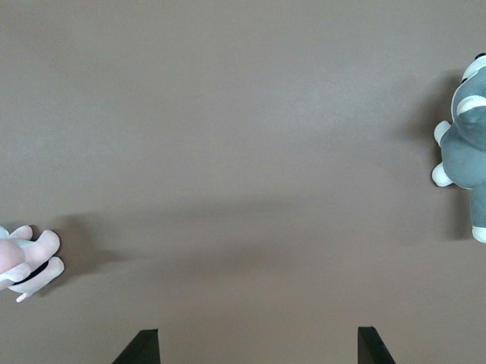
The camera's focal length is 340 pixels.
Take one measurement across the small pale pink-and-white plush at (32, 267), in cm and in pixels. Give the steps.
Physical size ≈ 12.2 cm
Endpoints: (32, 229), (32, 294)
Apparent size = 294 - 229 = 65 px
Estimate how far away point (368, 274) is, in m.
0.635
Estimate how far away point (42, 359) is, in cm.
69.5
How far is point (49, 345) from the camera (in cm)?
68.9
